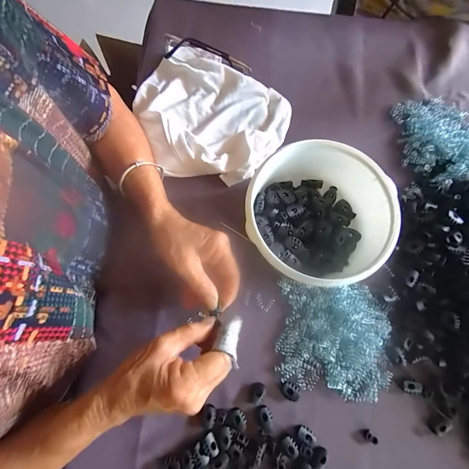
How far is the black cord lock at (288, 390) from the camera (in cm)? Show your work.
Opposite edges: (290, 381), (290, 401)
Physical size ≈ 2.2 cm
Apparent size = 401 - 381 = 20 px
Focal length ≈ 260 px
Distance = focal length × physical size / apparent size = 260 × 2.2 / 20 = 28.6 cm
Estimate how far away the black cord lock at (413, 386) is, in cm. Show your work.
Opposite edges: (402, 387), (423, 387)
Physical size ≈ 2.5 cm
Apparent size = 423 - 402 = 21 px
Distance = focal length × physical size / apparent size = 260 × 2.5 / 21 = 31.0 cm
